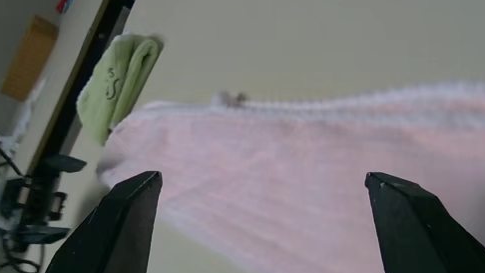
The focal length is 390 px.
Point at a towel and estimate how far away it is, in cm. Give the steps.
Pixel: (108, 97)
Edges: (89, 133), (141, 36)
Apparent size = √((141 − 89)² + (133 − 36)²) = 110 px
Physical size ≈ 16.9 cm
Distance = focal length × physical size / apparent size = 390 × 16.9 / 110 = 59.9 cm
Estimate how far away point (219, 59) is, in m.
0.42
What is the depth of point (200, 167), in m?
0.34
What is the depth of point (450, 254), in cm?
8.0
